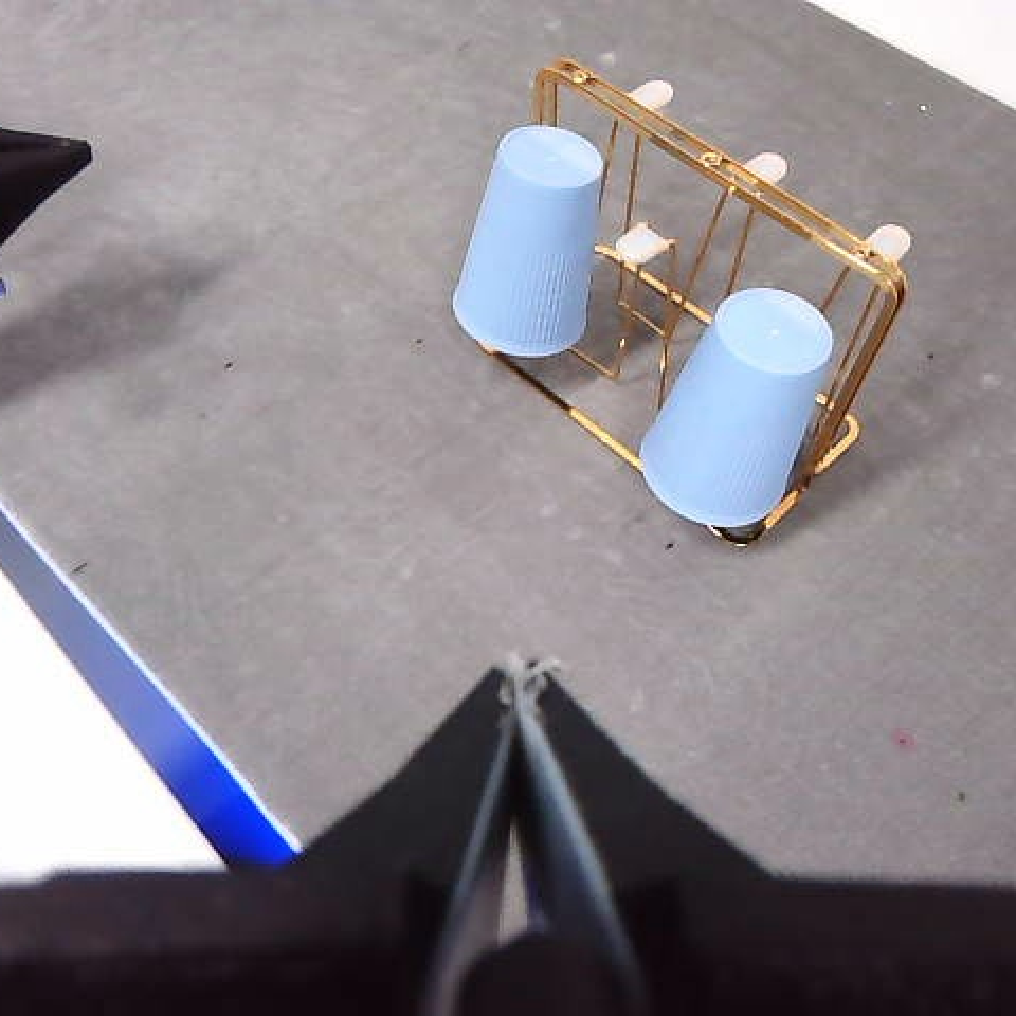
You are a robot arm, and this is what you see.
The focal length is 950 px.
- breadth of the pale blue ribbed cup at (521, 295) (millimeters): 64
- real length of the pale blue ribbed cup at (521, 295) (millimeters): 124
